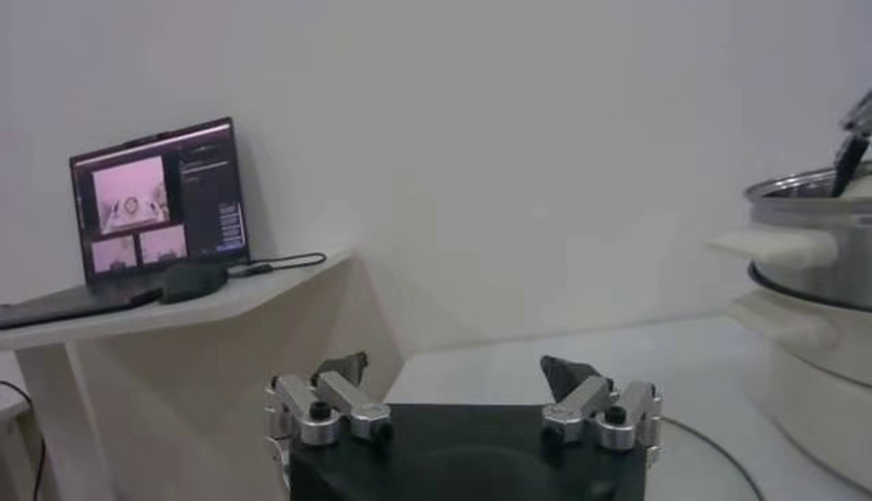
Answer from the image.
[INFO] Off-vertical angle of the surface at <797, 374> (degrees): 3
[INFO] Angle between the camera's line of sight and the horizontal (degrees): 10
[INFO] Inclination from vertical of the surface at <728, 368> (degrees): 90
